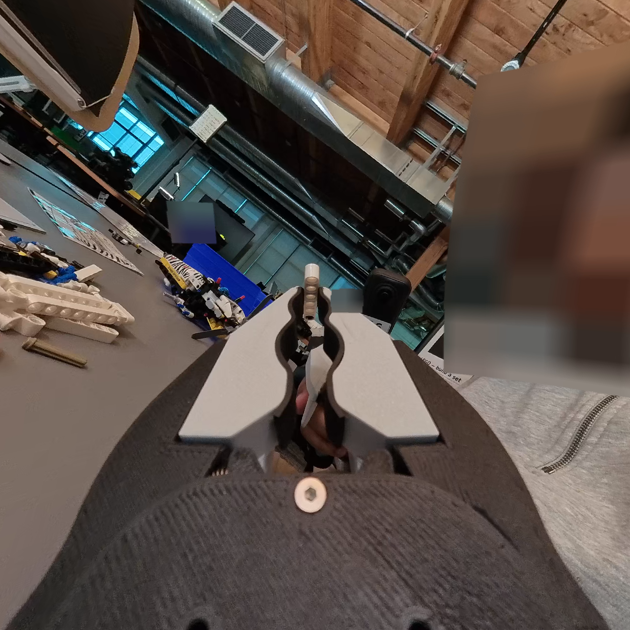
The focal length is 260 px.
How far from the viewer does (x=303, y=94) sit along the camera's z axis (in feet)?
8.923

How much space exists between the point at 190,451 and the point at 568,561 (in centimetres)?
20.2

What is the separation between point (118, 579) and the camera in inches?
1.59

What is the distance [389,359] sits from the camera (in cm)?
8.7

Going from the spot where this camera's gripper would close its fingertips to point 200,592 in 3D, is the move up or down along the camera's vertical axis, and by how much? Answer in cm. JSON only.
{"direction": "down", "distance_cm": 5.6}

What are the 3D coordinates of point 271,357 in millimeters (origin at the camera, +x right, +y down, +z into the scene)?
(-14, 14, 87)

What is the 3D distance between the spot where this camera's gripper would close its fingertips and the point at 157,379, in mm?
128

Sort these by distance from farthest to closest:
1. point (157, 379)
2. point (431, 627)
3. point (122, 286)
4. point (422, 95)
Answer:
point (422, 95) > point (122, 286) > point (157, 379) > point (431, 627)

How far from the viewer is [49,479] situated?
0.284 ft

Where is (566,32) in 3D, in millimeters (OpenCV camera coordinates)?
(1696, -1899, 1780)

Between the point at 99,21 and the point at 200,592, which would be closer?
the point at 200,592

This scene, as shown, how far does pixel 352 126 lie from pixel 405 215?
1.102 metres

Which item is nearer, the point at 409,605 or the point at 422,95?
the point at 409,605

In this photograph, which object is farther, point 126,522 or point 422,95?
point 422,95

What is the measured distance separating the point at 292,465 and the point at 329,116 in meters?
3.308

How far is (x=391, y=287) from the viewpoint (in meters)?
0.264

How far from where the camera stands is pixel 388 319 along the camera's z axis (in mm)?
278

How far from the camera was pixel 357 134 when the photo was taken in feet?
8.951

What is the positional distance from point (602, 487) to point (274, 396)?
0.218 m

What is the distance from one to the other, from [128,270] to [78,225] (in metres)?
0.108

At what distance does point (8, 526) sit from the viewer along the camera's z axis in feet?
0.232

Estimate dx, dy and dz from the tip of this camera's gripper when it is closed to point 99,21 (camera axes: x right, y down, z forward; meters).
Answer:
(-0.324, -0.427, 0.245)

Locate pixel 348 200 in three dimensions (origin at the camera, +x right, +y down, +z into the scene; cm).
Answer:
(60.5, -207.9, 480.5)

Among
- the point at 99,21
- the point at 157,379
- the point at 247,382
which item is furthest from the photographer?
the point at 99,21

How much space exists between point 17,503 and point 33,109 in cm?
543.4

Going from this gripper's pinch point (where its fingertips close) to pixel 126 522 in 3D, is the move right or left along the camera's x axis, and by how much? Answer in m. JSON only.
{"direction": "left", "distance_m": 0.035}

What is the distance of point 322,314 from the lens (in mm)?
128
